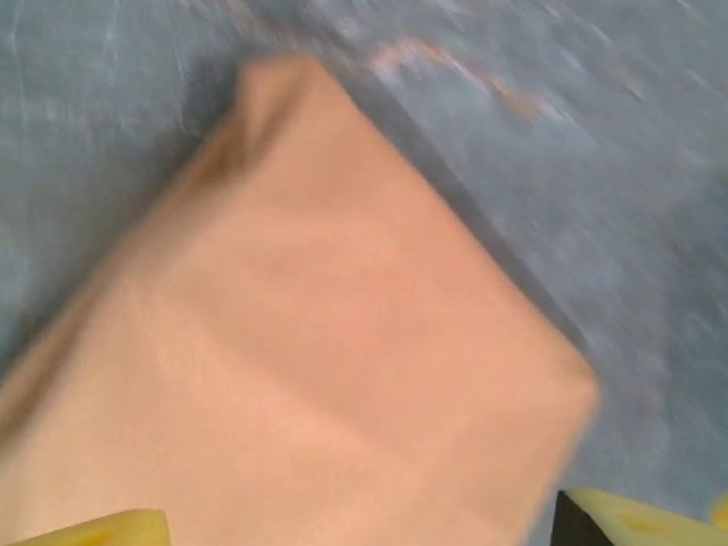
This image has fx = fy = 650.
Straight-line distance, the point at (541,373) to the point at (100,22), in m? Just the number. -> 0.217
Does the point at (579,333) lie beyond 0.2 m of the camera? True or false? -> true
Depth reading at the point at (637,133), in m? Just the number. -> 0.292
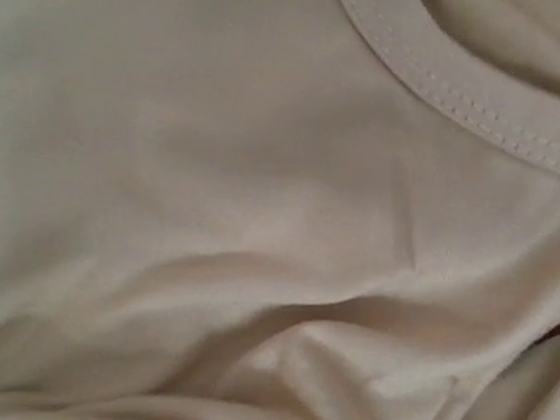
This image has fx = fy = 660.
Straight-line distance, the point at (45,265) to the point at (302,187), in m? Just the number. -> 0.055
Does the point at (424,309) lie beyond 0.3 m of the camera? True or false? -> false
Depth reading at the point at (265,134), in m? Just the number. -> 0.140
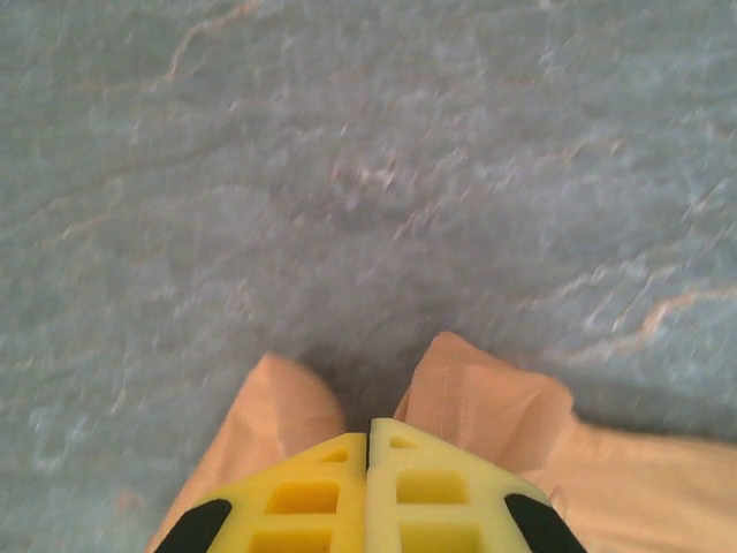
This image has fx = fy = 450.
Straight-line distance, the point at (105,348) to the point at (276,470), in m? Just the number. -> 0.255
Does the point at (127,241) lie beyond 0.5 m of the camera? True or false? -> false
Depth reading at the point at (105,348), in m? Just the number. -> 0.281
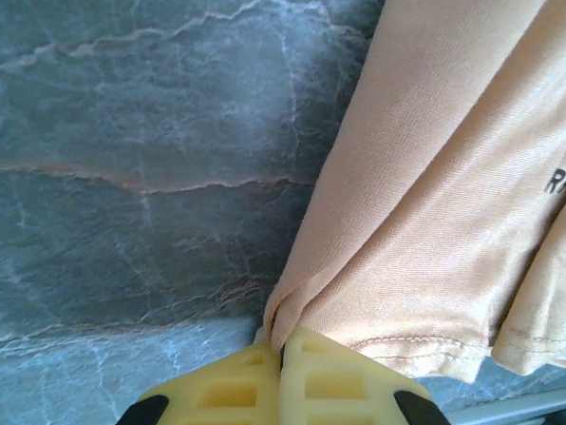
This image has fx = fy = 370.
Straight-line distance, the point at (47,254) to the point at (99,57), in m? Just the number. -> 0.042
Does the point at (236,396) lie beyond 0.03 m of the camera? True or false? -> true
Depth reading at the point at (47,254), in m? Just the number. -> 0.076
